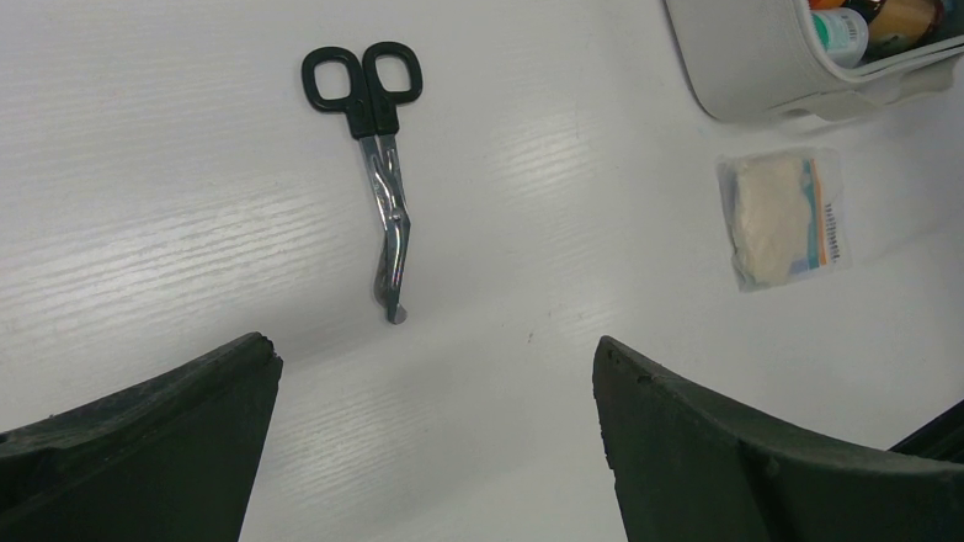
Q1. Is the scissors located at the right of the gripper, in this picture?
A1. No.

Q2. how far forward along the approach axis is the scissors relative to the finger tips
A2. For the fingertips to be even with the scissors, the arm must advance 6.4 inches.

